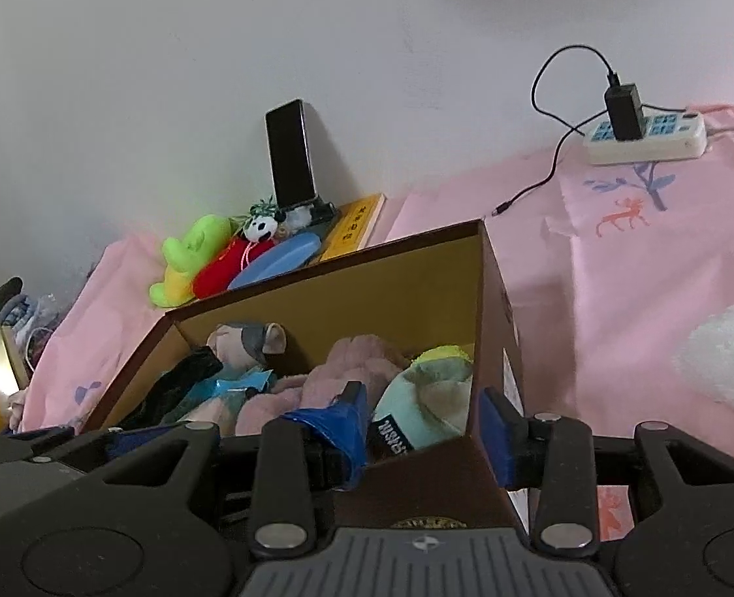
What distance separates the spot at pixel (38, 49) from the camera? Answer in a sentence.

The camera is 735 mm from the spot at pixel (38, 49).

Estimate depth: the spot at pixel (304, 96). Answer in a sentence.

The depth is 701 mm.

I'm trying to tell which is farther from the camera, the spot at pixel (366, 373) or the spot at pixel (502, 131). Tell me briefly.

Farther: the spot at pixel (502, 131)

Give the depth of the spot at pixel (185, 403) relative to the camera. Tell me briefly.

338 mm.

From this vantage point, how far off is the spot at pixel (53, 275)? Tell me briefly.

1086 mm or so.

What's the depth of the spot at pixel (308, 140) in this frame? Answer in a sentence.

I'd estimate 743 mm.

